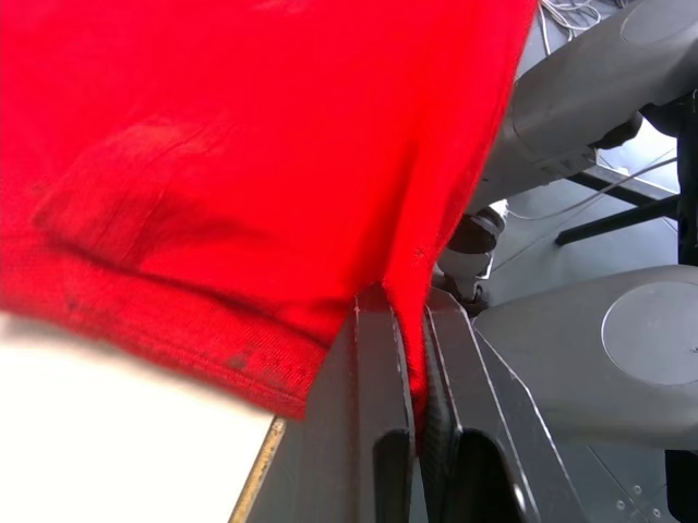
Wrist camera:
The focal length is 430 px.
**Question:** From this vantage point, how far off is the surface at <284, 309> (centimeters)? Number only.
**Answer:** 9.6

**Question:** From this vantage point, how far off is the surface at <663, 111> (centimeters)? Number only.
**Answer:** 29.1

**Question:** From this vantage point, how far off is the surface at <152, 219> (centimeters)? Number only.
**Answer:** 9.7

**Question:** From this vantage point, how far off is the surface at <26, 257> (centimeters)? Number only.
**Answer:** 9.5

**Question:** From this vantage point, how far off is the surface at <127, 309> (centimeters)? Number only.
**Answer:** 9.3

